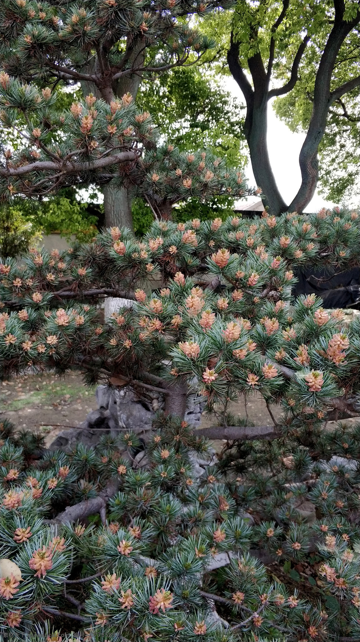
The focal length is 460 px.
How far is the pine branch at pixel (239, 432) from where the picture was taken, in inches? 59.5 inches
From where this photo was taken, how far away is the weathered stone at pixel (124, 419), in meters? 2.240 meters
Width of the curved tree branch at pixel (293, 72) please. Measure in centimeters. 8.3 centimeters
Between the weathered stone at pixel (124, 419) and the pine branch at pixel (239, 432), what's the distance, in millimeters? 874 millimeters
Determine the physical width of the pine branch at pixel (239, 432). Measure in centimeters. 4.9 centimeters
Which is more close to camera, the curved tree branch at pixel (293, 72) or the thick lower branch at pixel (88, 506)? The thick lower branch
